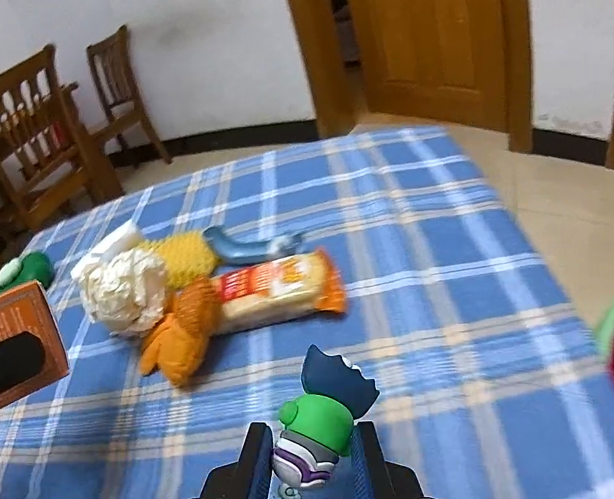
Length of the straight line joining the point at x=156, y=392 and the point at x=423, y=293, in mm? 165 mm
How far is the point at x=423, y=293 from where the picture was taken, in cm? 21.9 cm
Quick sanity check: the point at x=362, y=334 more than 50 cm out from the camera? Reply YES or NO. NO
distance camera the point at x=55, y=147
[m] 1.262 m
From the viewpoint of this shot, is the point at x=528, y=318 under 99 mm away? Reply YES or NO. NO
